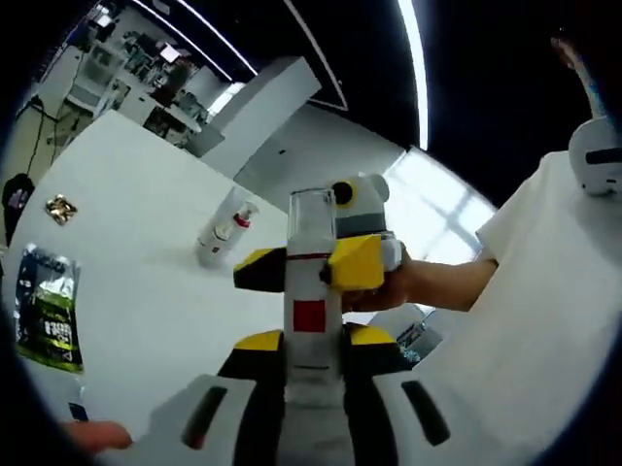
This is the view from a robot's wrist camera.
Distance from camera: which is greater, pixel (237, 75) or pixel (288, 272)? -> pixel (237, 75)
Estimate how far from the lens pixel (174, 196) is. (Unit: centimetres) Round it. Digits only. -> 52
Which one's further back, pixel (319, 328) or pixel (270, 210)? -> pixel (270, 210)
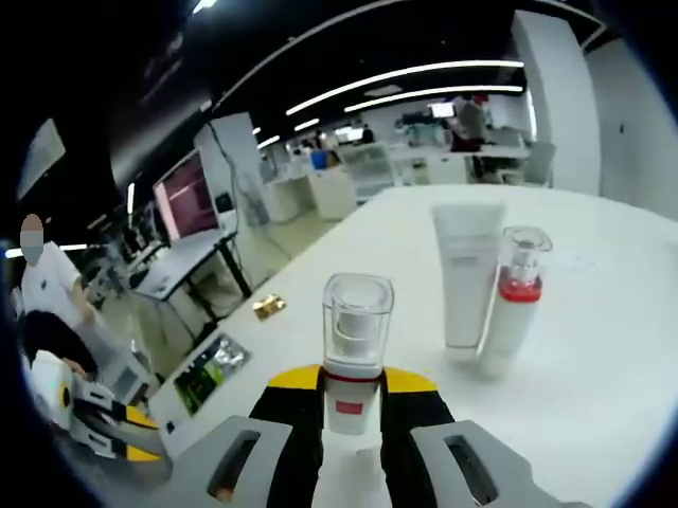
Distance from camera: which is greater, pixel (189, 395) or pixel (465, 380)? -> pixel (189, 395)
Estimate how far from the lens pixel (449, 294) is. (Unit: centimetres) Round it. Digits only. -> 18
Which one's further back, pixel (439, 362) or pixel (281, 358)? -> pixel (281, 358)
